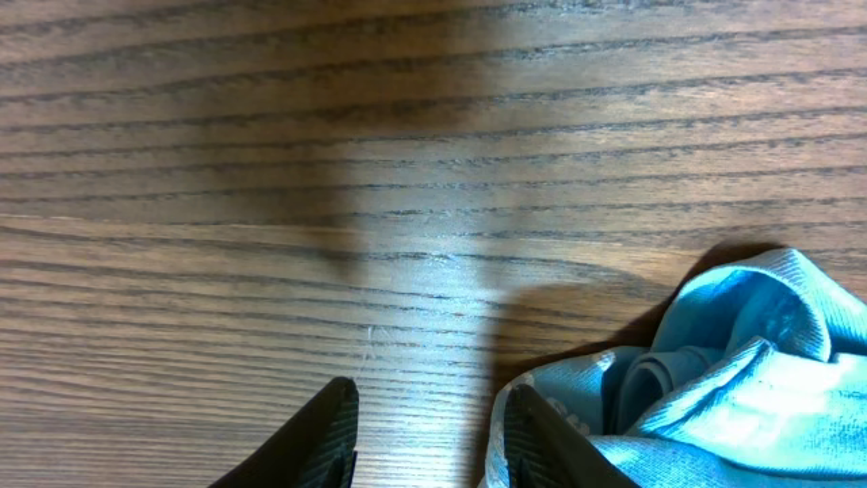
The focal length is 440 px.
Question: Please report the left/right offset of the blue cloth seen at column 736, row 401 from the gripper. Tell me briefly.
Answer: Around 70 millimeters right.

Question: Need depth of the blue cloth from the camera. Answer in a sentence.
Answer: I'd estimate 100 millimeters.

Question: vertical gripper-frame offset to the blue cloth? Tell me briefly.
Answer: 4 millimeters down.

